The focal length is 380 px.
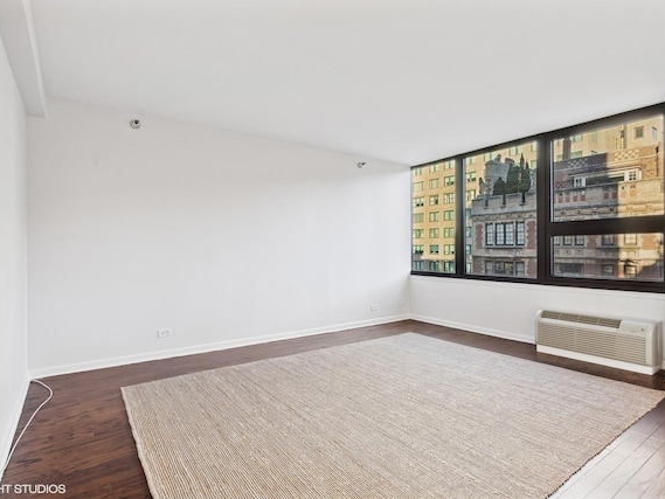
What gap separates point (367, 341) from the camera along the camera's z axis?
472cm

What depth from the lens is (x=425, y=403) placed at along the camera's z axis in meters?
2.82

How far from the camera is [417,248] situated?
6277mm

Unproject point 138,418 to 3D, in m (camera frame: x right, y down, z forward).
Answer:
(-1.33, 1.16, 2.65)

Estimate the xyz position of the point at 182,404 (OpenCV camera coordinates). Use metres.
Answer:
(-1.11, 1.16, 2.88)

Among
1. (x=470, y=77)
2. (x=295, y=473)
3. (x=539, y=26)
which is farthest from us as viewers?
(x=470, y=77)

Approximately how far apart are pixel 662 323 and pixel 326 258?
12.3 feet

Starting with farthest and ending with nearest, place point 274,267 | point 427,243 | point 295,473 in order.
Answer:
point 427,243 → point 274,267 → point 295,473

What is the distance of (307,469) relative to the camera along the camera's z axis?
6.62ft

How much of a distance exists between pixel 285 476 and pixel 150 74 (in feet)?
10.1

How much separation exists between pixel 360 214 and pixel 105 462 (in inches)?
170

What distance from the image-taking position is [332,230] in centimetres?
544

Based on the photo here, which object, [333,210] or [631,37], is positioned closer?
[631,37]

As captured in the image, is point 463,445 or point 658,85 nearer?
point 463,445

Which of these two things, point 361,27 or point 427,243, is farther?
point 427,243

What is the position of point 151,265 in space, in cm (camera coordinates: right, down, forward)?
(-191, 17, 409)

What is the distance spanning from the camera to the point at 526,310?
15.2ft

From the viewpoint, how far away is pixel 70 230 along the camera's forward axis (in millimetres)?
3690

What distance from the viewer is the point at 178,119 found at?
416 cm

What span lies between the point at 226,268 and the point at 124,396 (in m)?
1.81

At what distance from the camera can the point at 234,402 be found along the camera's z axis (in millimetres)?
2908

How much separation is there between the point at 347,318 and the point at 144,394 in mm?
3024

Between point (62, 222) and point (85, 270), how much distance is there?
0.49m
